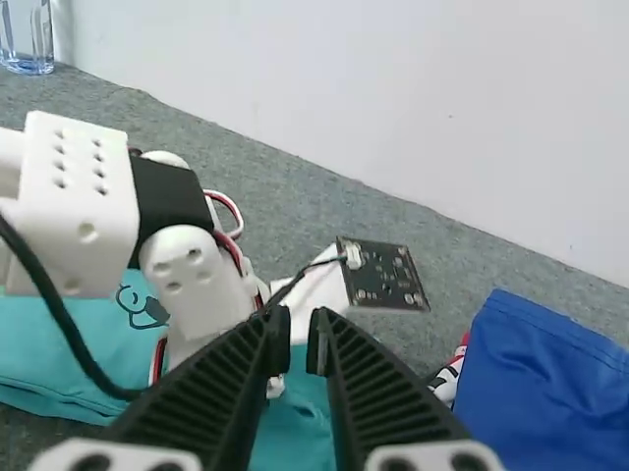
The blue shirt near (550, 382) closer than pixel (283, 80)? Write 1 for yes and 0 for no.
1
Pixel (259, 138) closer than pixel (564, 110)? Write 1 for yes and 0 for no.
0
Pixel (581, 153) closer than pixel (60, 23)? Write 1 for yes and 0 for no.
1
Pixel (52, 127) closer than pixel (16, 99)? Write 1 for yes and 0 for no.
1
So how far is pixel (52, 127) from the blue shirt near (550, 382)? Answer in centimeters. Just the number.
34.1
How distant is pixel (16, 99) from pixel (581, 153)? Answer in centimeters. Just the number.
68.7
I want to know how far pixel (283, 80) is from pixel (564, 110). Answer in centimeters. Just the number.
33.0
Measure the straight-line distance from pixel (259, 138) to pixel (60, 23). Answer in centimeters. Just the number.
31.6
